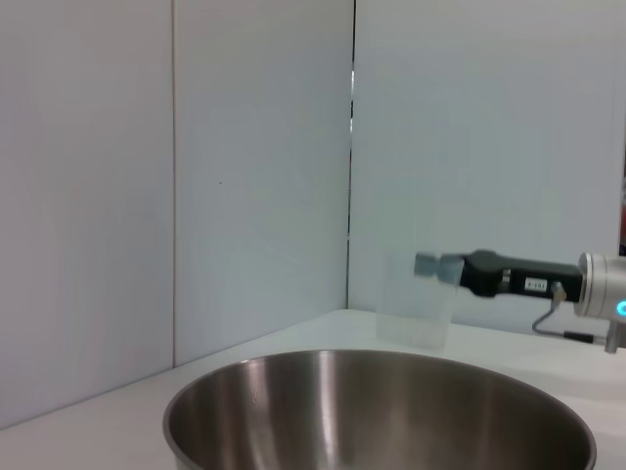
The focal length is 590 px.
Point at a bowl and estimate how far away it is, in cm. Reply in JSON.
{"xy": [378, 405], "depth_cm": 40.9}
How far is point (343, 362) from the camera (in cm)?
42.0
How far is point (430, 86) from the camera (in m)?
0.900
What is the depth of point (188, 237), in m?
0.666
